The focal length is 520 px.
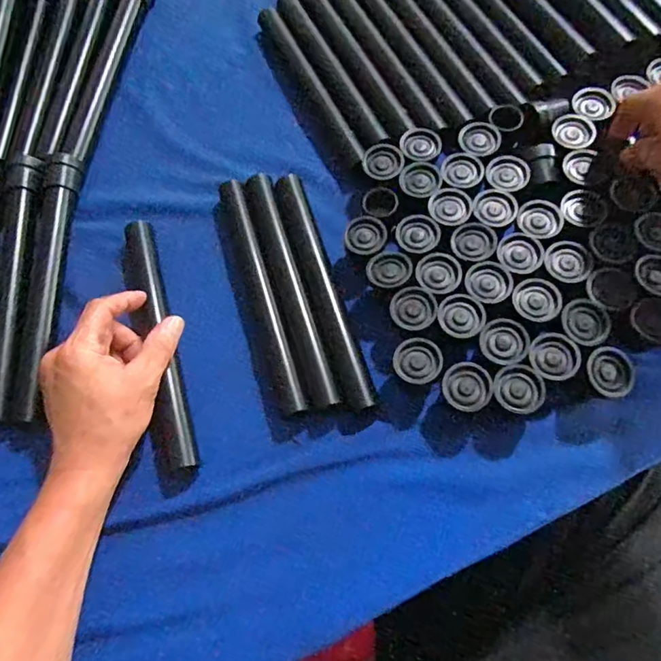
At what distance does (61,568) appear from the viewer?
0.317m

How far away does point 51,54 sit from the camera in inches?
21.12

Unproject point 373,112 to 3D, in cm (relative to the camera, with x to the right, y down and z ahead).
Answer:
(4.0, -20.2, 48.2)

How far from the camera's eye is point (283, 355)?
40.7 cm

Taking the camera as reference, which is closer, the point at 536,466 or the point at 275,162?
the point at 536,466

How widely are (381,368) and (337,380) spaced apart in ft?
0.120

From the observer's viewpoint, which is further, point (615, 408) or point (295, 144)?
point (295, 144)

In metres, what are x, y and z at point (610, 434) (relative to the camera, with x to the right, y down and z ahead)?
(0.205, 0.077, 0.382)

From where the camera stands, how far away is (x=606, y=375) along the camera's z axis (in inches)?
14.30

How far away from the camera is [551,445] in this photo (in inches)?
15.03

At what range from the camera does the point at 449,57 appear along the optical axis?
498mm

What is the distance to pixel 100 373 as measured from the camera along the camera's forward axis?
357 millimetres

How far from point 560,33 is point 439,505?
0.443 metres

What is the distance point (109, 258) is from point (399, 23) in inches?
14.32

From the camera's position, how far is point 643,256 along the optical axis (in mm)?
399

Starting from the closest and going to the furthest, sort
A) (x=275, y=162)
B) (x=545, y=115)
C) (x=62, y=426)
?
(x=62, y=426) → (x=545, y=115) → (x=275, y=162)

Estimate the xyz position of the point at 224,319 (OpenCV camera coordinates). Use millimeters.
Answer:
(-89, -9, 437)

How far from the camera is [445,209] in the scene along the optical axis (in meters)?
0.427

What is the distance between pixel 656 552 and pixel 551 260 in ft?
0.858

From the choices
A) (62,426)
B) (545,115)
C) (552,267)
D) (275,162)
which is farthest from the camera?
(275,162)

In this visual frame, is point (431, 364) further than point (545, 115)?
No

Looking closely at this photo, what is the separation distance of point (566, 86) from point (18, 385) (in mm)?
527

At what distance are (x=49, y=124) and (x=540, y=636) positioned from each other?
2.098 ft
